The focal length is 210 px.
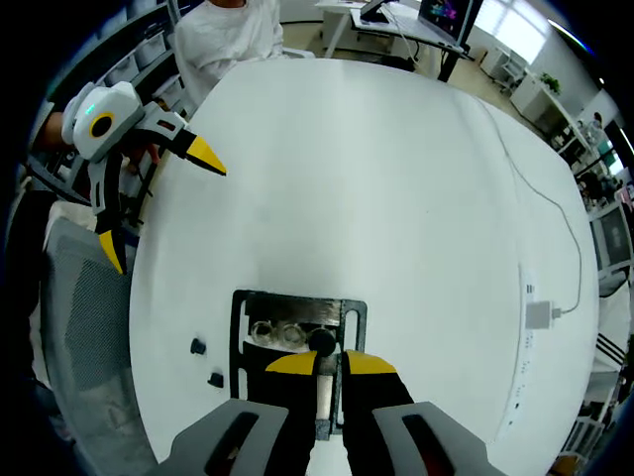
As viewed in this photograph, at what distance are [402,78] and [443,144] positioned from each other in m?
0.211

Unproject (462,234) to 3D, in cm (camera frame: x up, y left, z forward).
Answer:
(2.3, -17.2, 23.0)

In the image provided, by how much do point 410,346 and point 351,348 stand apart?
0.065 metres

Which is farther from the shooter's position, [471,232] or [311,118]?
[311,118]

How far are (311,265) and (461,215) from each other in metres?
0.205

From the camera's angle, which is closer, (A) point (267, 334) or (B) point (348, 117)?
(A) point (267, 334)

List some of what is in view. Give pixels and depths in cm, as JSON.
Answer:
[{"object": "grey vise", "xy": [241, 327], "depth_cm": 19.3}]

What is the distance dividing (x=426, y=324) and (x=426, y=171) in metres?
0.199

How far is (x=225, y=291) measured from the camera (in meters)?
0.205

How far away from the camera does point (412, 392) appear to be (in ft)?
0.598

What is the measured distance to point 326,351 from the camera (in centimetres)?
13.3

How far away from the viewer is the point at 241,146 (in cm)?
25.2

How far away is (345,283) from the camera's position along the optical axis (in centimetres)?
21.1

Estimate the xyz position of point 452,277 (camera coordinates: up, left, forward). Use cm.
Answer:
(-2.9, -14.6, 21.6)

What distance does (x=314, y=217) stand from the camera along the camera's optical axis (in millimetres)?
228

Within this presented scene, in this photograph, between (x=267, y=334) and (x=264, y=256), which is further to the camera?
(x=264, y=256)

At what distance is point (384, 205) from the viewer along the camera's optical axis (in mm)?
235

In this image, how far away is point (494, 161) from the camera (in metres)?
0.271
